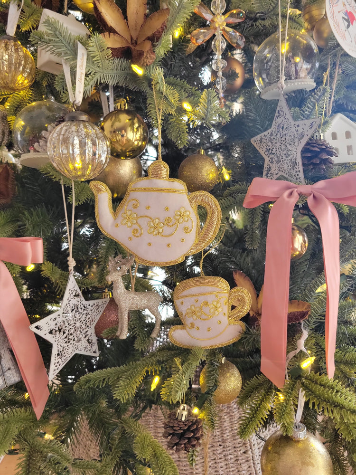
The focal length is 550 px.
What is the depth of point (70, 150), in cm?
56.1
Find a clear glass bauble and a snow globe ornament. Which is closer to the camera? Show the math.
Clear glass bauble: at (78, 147), depth ~ 56.1 cm
Snow globe ornament: at (36, 130), depth ~ 62.7 cm
Depths: 56.1 < 62.7
Closer: clear glass bauble
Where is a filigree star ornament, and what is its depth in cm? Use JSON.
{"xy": [71, 327], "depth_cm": 62.5}
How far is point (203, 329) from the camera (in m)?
0.629
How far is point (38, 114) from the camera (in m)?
0.631
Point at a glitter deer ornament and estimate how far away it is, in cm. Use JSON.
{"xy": [131, 297], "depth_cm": 63.7}
